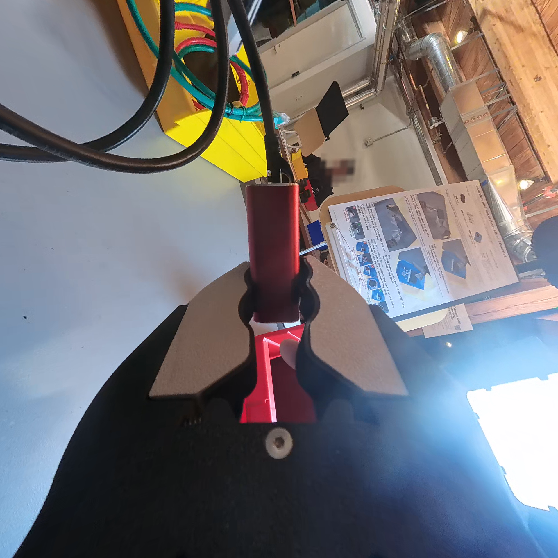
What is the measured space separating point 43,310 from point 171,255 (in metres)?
0.117

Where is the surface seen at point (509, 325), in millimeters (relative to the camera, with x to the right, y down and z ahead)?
(2311, 468, 2349)

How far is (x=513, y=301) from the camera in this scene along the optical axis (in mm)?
2260

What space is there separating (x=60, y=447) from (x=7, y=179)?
0.465 ft

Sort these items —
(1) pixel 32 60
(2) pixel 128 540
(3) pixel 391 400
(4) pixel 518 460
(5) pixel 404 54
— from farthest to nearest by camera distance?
(5) pixel 404 54
(4) pixel 518 460
(1) pixel 32 60
(3) pixel 391 400
(2) pixel 128 540

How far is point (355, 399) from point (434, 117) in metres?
4.479

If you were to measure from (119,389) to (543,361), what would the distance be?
2.096ft

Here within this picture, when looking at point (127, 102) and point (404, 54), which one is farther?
point (404, 54)

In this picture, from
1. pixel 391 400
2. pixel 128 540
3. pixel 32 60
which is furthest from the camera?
pixel 32 60

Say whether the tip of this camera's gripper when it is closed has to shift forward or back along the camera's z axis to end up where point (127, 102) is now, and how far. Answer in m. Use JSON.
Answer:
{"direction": "forward", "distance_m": 0.092}

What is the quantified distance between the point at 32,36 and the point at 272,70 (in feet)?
19.655

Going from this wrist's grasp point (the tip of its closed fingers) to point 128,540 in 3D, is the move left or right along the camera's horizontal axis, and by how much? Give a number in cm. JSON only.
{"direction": "left", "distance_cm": 2.4}

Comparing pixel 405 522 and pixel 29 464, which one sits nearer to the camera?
pixel 405 522

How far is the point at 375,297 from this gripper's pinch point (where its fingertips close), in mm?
433

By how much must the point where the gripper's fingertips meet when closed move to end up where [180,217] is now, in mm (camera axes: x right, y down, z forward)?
(-111, -61, 123)

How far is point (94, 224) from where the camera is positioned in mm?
165

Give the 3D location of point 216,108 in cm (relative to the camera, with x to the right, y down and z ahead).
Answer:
(-2.9, -8.0, 11.0)

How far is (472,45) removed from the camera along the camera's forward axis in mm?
3246

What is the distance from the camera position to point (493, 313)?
228.8cm

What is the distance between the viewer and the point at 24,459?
10.3cm

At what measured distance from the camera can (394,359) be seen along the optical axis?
2.84 inches

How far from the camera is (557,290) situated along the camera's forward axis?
2.166m

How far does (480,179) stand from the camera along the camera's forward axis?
8.892ft

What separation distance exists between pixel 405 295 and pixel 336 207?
0.253 metres

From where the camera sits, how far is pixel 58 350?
0.125 m

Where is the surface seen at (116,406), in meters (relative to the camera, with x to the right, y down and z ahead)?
(-0.042, 0.033, 0.060)

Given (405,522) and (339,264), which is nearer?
(405,522)
